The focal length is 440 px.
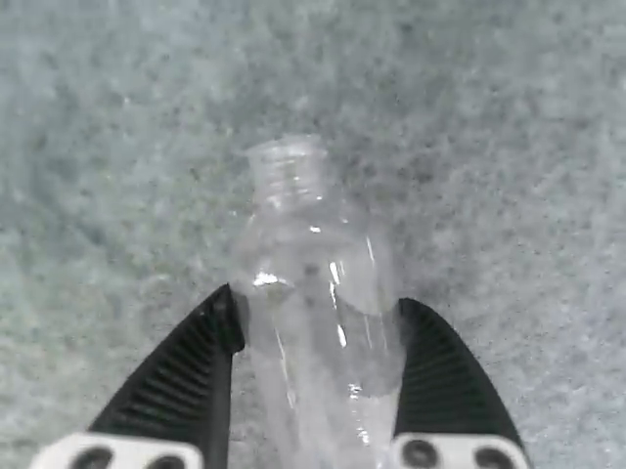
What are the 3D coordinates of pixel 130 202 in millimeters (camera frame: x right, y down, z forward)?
(-55, -9, 128)

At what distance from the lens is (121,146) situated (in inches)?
4.85

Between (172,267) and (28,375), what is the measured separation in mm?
62

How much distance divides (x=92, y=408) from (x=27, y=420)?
0.02 meters

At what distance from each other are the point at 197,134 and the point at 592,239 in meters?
0.12

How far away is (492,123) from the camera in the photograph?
12.5 centimetres

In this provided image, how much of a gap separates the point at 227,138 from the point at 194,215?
2.5 centimetres

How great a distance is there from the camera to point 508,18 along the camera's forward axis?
0.12 m

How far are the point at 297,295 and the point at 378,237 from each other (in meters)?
0.03

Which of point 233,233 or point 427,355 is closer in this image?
point 427,355

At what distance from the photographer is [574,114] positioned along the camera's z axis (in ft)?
0.41

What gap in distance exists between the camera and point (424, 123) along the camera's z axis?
0.406 ft

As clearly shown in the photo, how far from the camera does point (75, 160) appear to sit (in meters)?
0.12

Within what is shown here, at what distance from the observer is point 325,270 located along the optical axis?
121mm

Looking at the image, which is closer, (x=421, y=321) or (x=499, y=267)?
(x=421, y=321)

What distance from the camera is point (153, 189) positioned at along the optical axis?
12.7cm

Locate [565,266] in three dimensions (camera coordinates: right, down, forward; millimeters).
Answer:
(75, 10, 137)

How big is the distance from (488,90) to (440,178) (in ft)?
0.09

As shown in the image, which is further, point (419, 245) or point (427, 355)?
point (419, 245)

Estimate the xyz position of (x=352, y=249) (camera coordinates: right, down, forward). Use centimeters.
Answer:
(0.8, 0.4, 12.1)

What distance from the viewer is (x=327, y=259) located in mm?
120
